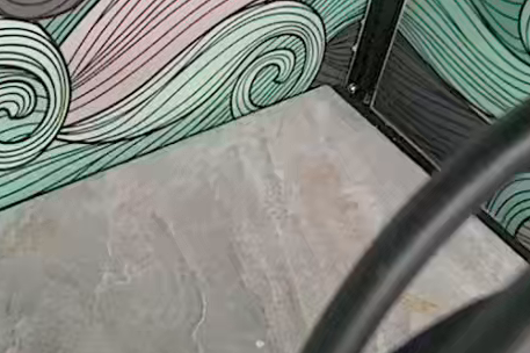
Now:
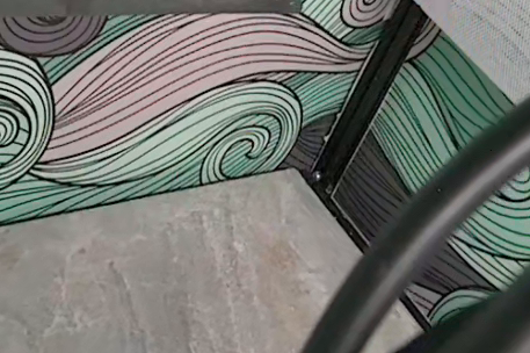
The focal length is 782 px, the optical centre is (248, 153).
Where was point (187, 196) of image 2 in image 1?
[220, 133]
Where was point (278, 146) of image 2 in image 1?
[306, 66]
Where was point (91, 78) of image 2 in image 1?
[98, 31]
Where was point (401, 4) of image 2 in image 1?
out of view
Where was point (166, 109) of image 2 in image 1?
[182, 49]
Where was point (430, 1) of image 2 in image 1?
out of view
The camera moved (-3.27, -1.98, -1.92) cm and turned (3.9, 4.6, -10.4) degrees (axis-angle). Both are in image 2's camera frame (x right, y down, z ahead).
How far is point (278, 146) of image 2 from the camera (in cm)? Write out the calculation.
In image 1: (306, 66)
Lens distortion: small, but non-square pixels can throw off triangulation
Estimated depth: about 102.4 cm
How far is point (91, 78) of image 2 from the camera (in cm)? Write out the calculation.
In image 1: (98, 31)
Lens distortion: small, but non-square pixels can throw off triangulation
Estimated depth: about 76.9 cm
